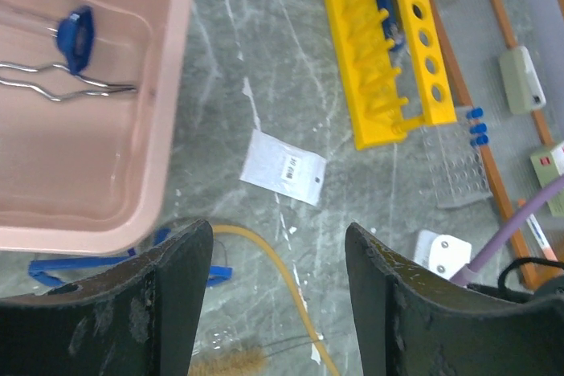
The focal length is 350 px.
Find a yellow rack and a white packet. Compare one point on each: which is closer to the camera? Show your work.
Yellow rack: at (382, 127), depth: about 44.2 cm
White packet: at (284, 169), depth: about 38.6 cm
Depths: 38.6 < 44.2
Closer: white packet
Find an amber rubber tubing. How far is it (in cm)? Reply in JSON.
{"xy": [221, 229], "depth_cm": 34.1}
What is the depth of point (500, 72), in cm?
57.8
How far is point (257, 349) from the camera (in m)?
0.355
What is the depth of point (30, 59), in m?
0.293
